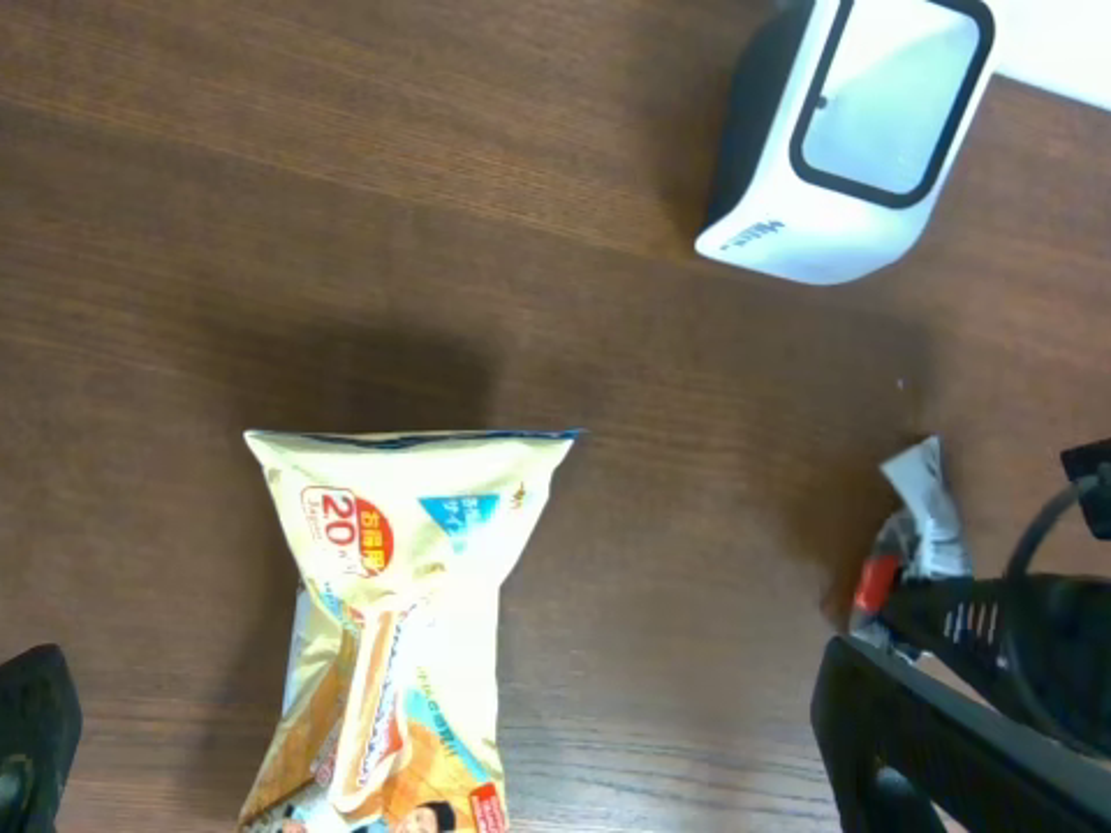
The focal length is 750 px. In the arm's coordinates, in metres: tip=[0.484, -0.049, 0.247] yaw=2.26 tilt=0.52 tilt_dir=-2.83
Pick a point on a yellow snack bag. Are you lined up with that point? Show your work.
Yellow snack bag: pixel (410, 507)
Where the gripper would land: (344, 521)
Error right in the picture ≈ 0.025 m
Error up in the picture ≈ 0.004 m
Picture right, in the arm's axes = (cos(yaw), sin(yaw)) = (cos(2.26), sin(2.26)) = (-0.636, 0.772)
Picture up, in the arm's axes = (-sin(yaw), cos(yaw)) = (-0.772, -0.636)
Move = error right · picture right + error up · picture up = 0.025 · (-0.636, 0.772) + 0.004 · (-0.772, -0.636) = (-0.019, 0.017) m
Goal = tip + move = (0.484, -0.049) + (-0.019, 0.017) = (0.465, -0.032) m
Length of the move = √((-0.019)² + 0.017²) = 0.025 m
Lined up (within 0.02 m)? 0.025 ≥ 0.02, so no
